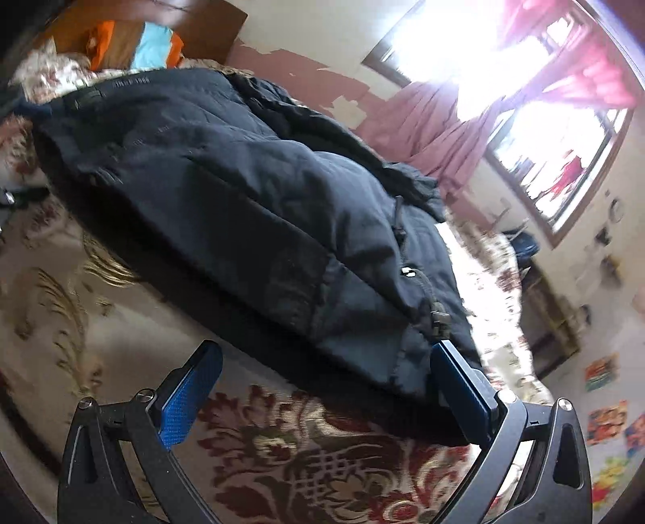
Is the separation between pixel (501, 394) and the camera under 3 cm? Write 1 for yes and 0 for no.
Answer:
0
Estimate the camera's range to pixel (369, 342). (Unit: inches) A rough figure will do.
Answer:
The estimated depth of pixel (369, 342) from the camera is 4 in.
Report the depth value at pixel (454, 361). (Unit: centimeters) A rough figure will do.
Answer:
Pixel (454, 361) sits 9 cm from the camera.
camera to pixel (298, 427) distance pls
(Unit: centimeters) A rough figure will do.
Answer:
Measured from the camera, pixel (298, 427) is 11 cm away.
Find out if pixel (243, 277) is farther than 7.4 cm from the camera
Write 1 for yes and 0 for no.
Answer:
1
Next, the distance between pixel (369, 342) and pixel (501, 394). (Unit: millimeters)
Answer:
A straight line from pixel (369, 342) to pixel (501, 394) would be 63 mm long.
